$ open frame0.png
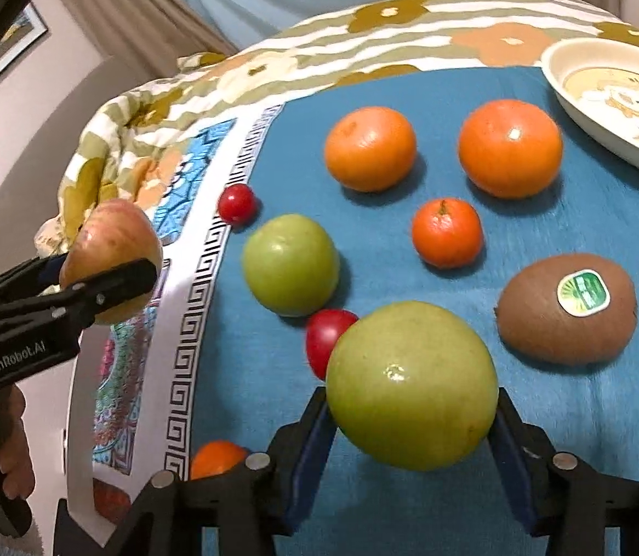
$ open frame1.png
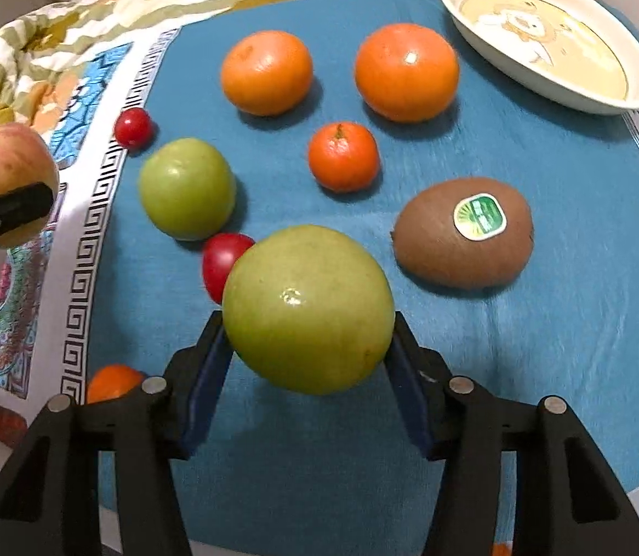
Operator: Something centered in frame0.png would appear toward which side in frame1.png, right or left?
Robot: left
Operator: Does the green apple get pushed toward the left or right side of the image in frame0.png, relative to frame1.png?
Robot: right
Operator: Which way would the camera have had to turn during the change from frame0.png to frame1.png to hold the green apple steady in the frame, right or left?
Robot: left
